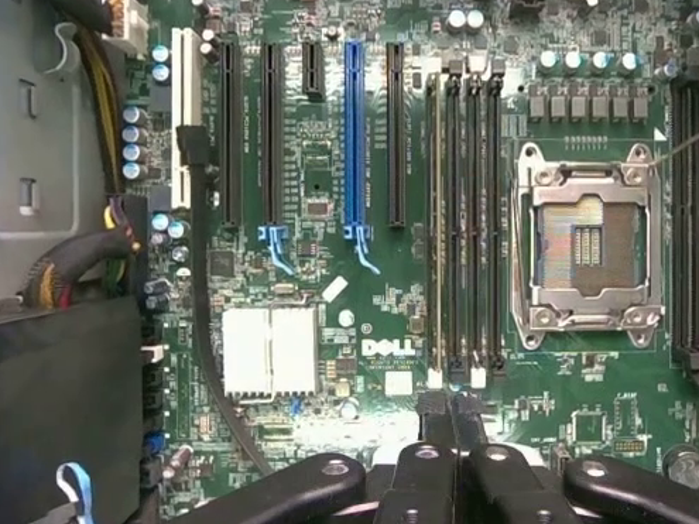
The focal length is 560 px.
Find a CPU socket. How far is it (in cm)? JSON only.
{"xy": [585, 246], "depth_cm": 27.9}
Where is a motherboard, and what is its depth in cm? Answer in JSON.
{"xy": [448, 213], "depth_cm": 27.8}
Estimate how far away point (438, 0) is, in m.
0.281
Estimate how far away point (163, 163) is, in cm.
27.7
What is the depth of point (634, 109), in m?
0.276
